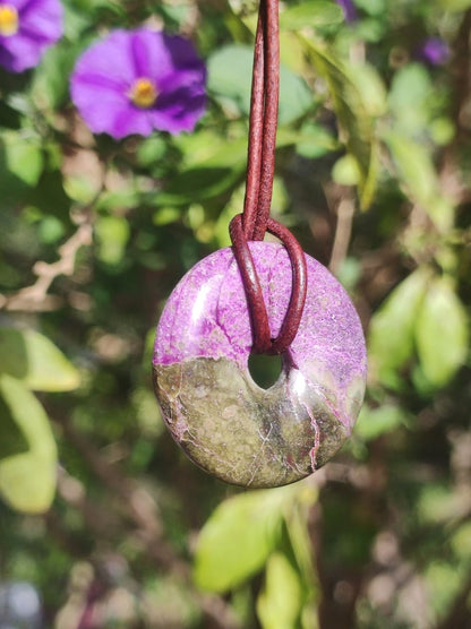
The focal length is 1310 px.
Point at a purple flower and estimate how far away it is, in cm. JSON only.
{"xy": [139, 84], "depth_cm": 25.0}
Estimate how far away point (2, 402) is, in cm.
23.2
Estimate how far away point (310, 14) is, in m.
0.219
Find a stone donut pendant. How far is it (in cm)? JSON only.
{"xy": [225, 379], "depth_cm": 16.9}
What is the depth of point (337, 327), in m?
0.174
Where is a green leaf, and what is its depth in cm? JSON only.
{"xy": [348, 114], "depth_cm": 21.5}
